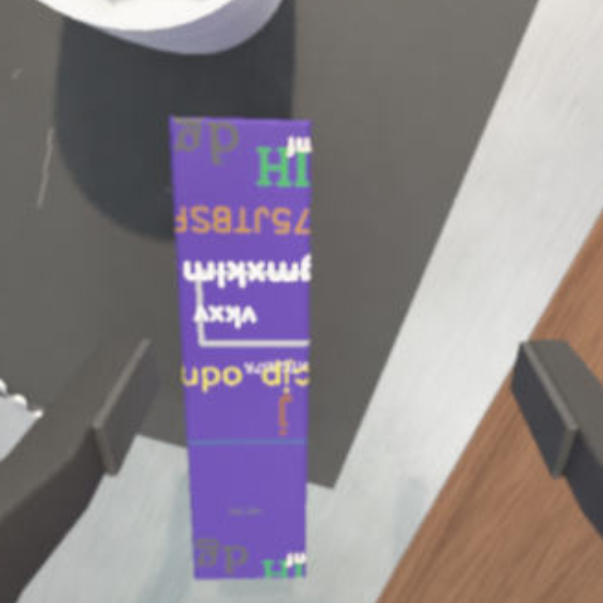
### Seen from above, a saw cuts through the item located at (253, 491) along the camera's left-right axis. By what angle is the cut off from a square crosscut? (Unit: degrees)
About 2°

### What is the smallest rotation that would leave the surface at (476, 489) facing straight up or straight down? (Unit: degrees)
About 0°

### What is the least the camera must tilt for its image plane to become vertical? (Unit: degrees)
About 71°

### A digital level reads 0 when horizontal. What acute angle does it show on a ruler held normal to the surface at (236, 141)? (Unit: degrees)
About 90°

